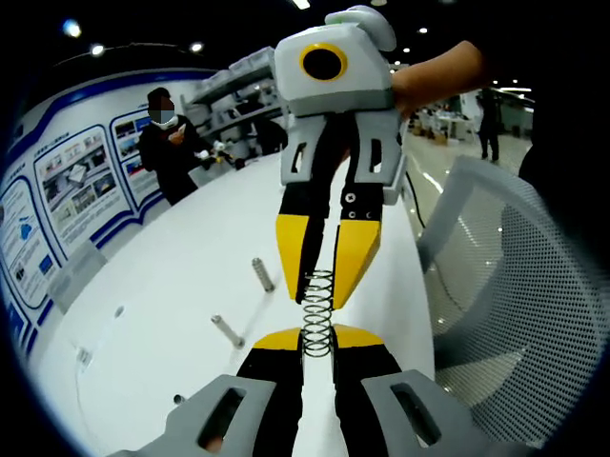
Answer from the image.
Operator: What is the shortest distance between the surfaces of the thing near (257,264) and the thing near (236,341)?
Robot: Approx. 8.4 cm.
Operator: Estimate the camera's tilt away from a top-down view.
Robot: Approx. 61 deg.
